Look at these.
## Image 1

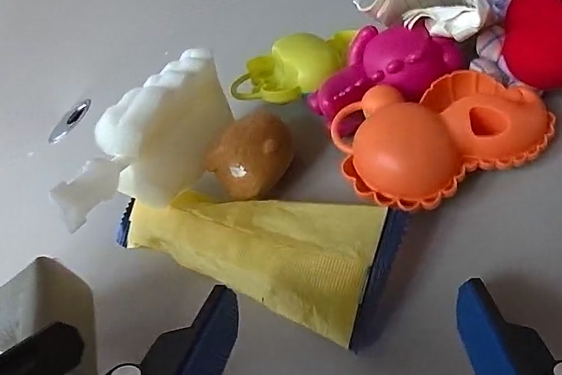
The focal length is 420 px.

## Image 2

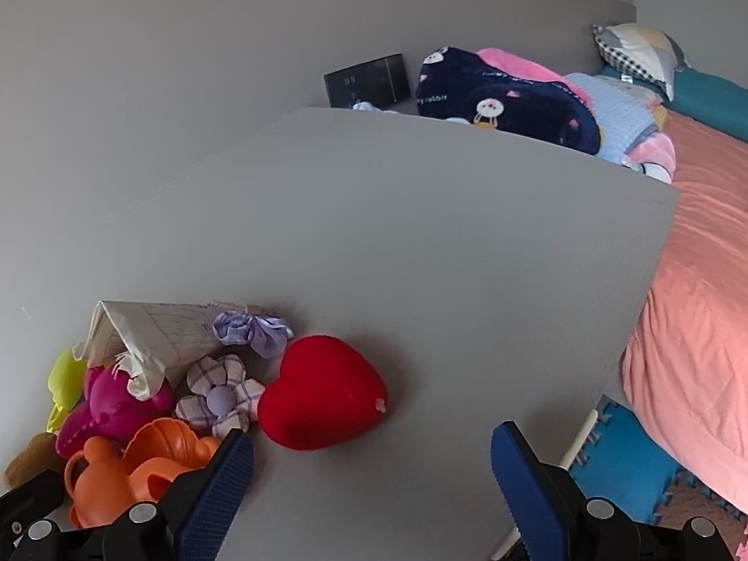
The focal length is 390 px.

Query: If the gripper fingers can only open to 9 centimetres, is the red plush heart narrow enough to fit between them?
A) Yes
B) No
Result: A
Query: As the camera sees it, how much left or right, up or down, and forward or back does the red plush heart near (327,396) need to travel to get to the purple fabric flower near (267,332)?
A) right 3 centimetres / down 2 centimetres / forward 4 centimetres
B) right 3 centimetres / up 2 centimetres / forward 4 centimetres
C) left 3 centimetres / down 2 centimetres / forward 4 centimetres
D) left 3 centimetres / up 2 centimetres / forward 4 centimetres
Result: D
